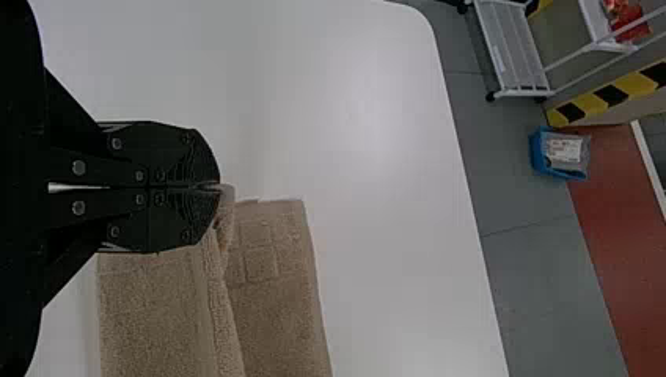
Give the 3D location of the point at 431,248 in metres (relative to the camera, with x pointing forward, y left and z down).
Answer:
(0.382, -0.110, 0.069)

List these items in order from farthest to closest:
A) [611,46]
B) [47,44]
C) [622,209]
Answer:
[622,209] > [611,46] > [47,44]

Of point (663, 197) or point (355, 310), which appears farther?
point (663, 197)

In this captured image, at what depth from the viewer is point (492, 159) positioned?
5.283ft

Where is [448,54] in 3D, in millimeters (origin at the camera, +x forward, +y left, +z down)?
(1667, -567, -655)

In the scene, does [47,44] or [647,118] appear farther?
[647,118]

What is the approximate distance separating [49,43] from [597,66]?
79.25 inches

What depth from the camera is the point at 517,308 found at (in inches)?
57.02

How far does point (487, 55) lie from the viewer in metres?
1.779

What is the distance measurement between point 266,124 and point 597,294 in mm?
2019

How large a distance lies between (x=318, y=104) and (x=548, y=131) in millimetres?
1793

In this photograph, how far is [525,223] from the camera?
1594mm

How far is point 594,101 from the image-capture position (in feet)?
5.425

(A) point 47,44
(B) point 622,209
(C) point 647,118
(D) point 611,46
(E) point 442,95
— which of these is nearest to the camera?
(A) point 47,44

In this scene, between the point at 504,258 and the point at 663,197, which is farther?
the point at 663,197

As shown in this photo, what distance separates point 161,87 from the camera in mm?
308

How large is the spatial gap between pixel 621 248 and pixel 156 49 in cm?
237.1

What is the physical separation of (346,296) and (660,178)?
2.825m

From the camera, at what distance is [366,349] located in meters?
0.327

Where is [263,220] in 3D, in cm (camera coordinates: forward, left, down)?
(30.7, 6.3, 3.0)

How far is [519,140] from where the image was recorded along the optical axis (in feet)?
5.645

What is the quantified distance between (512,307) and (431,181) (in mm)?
1328

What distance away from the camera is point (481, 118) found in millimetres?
1649
